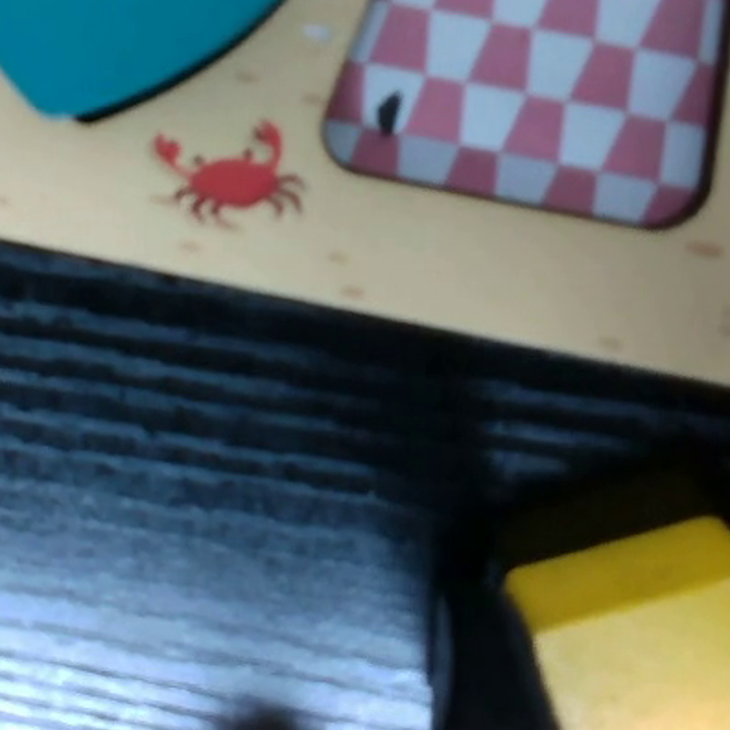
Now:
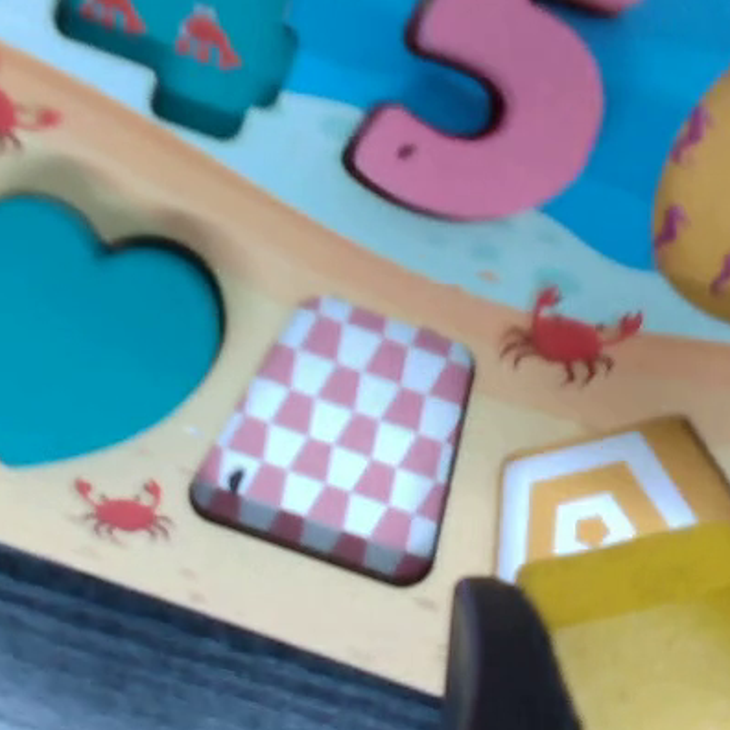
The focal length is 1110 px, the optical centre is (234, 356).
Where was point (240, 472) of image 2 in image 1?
[394, 99]
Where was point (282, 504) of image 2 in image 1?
[463, 137]
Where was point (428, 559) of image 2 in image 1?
[697, 186]
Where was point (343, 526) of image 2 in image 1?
[558, 157]
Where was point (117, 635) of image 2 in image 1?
[246, 372]
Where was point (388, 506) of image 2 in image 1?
[626, 114]
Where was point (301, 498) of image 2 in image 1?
[490, 124]
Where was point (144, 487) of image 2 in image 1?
[255, 134]
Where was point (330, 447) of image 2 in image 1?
[528, 32]
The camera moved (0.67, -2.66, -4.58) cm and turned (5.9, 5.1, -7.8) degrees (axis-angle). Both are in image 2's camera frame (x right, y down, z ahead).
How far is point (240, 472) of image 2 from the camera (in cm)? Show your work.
In image 1: (394, 99)
Lens distortion: small
Corrected for the turn = (394, 99) rotated by (-5.9, -5.1, 7.8) degrees = (317, 235)
Parallax in y = 235 - 472 = -237 px
Pixels from centre = 235 - 356 = -121 px
Depth = (focal length * move down - pixels from centre * move ahead) / parallax = (1110 * (-2.66) - (-121) * (-4.58)) / (-237) = (-2952.6 - 554.18) / (-237) = -3506.78 / (-237) = 14.8 cm
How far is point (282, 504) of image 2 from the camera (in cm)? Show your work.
In image 1: (463, 137)
Lens distortion: small
Corrected for the turn = (463, 137) rotated by (-5.9, -5.1, 7.8) degrees = (378, 281)
Parallax in y = 281 - 504 = -223 px
Pixels from centre = 281 - 356 = -75 px
Depth = (focal length * move down - pixels from centre * move ahead) / parallax = (1110 * (-2.66) - (-75) * (-4.58)) / (-223) = (-2952.6 - 343.5) / (-223) = -3296.1 / (-223) = 14.8 cm
